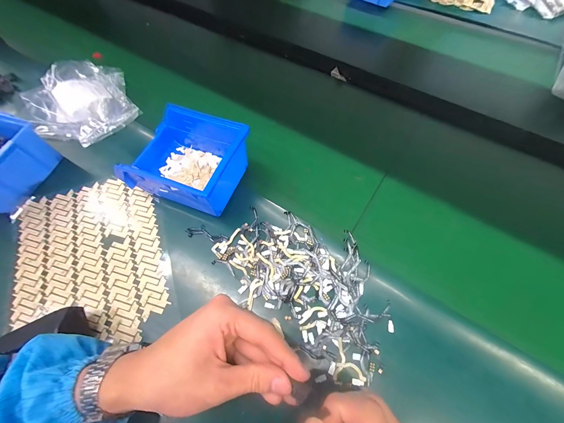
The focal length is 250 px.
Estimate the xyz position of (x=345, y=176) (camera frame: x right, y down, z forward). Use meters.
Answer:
(0.115, -0.063, 0.454)

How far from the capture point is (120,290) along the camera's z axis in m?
0.28

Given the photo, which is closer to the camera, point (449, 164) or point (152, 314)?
point (152, 314)

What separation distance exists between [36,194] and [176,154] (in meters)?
0.19

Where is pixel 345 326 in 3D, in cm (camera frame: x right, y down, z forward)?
(6.6, 11.9, 25.7)

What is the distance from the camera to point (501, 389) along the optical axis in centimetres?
23.3

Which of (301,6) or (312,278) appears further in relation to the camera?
(301,6)

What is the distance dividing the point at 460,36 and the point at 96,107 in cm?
83.0

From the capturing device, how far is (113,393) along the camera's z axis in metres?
0.18

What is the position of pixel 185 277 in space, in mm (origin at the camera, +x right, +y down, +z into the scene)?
(-113, 78, 292)

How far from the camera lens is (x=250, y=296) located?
27.6cm

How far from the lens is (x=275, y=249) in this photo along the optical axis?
0.30 metres

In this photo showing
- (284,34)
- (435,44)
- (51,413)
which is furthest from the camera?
(284,34)

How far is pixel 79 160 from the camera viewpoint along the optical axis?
389 millimetres

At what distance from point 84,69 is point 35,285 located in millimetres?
385

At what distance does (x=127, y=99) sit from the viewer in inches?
16.34

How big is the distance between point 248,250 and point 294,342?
4.40 inches

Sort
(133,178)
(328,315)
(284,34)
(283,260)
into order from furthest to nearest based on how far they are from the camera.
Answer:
(284,34) > (133,178) > (283,260) > (328,315)

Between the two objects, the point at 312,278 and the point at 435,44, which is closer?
the point at 312,278

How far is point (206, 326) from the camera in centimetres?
18.6

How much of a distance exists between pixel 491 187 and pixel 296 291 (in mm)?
453

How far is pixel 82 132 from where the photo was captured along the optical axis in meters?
0.38

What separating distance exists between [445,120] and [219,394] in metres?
0.56
